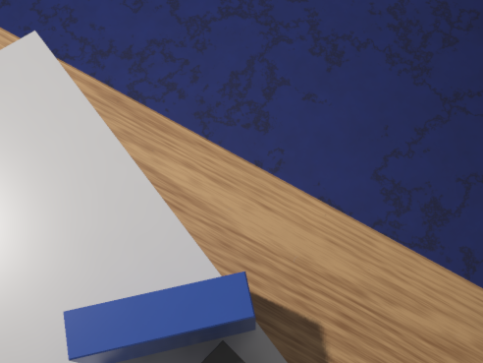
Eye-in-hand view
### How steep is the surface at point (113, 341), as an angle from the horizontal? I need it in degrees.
0

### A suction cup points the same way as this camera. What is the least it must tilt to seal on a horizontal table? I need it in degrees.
22

